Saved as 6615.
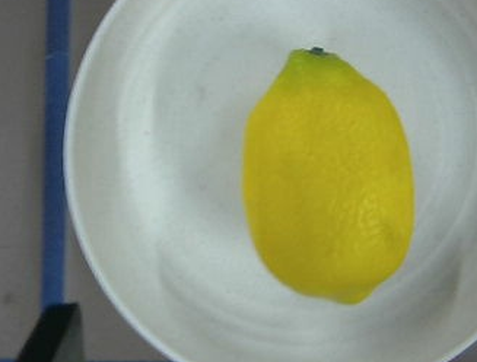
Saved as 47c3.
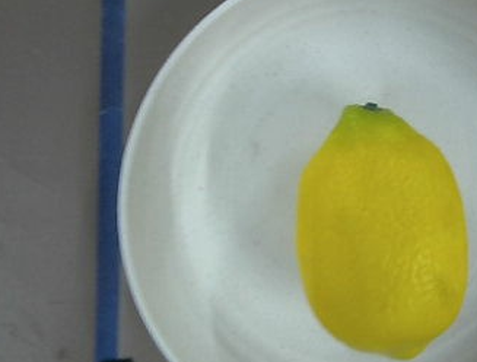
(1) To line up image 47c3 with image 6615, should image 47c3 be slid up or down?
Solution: Up.
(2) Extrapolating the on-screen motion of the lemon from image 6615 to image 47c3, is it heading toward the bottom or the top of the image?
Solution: The bottom.
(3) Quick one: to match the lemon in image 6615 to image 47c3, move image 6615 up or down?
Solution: Down.
